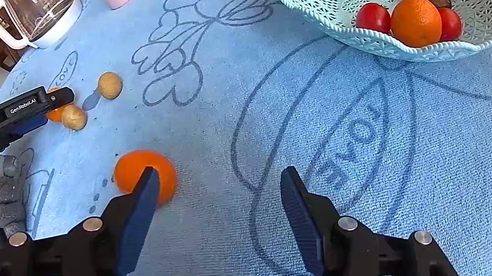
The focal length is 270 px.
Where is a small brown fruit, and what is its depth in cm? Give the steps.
Pixel: (110, 82)
Edge pixels: (110, 71), (110, 99)
Span in the image = 99 − 71 = 28 px
Actual span ≈ 2.8 cm
Depth = focal length × actual span ÷ span in the image = 270 × 2.8 ÷ 28 = 27.0 cm
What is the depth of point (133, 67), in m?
0.28
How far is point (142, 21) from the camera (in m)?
0.34
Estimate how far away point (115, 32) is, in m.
0.36
